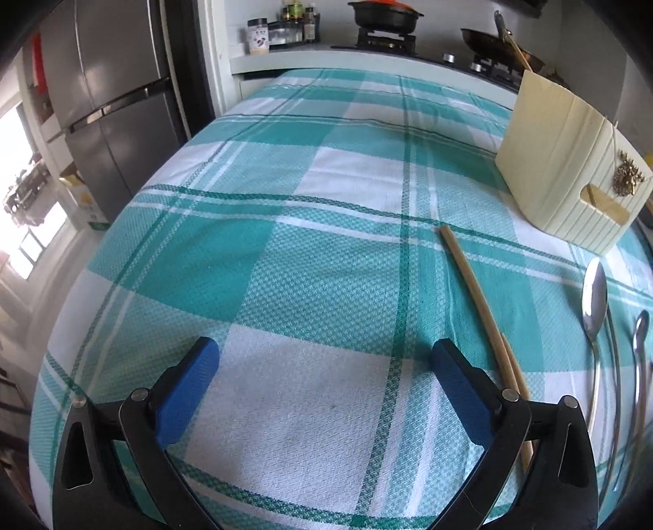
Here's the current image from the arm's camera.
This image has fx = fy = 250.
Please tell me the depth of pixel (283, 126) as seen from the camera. Approximately 24.8cm
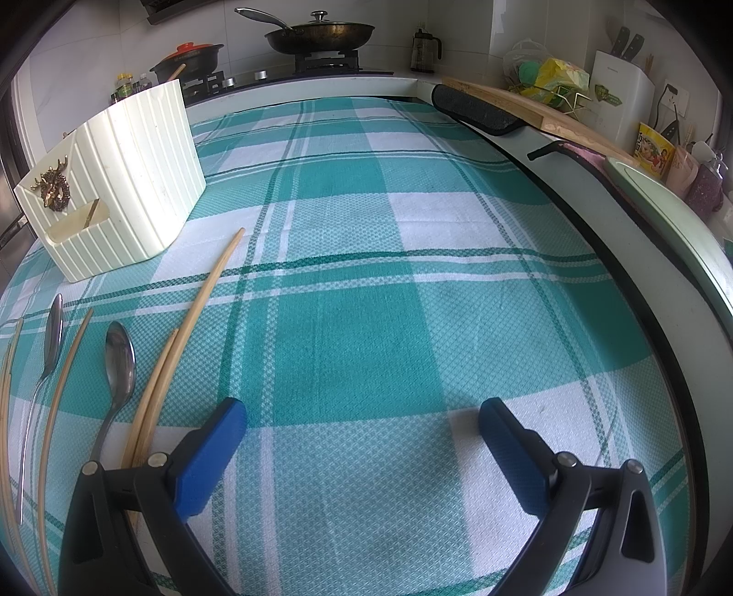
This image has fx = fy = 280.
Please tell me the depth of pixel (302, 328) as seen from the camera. Approximately 13.5cm
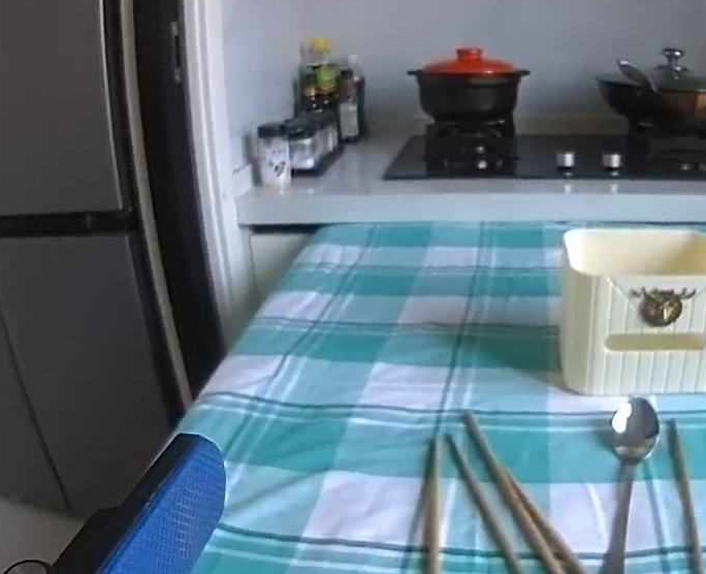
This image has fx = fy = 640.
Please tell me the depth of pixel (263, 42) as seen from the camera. Approximately 121.1cm
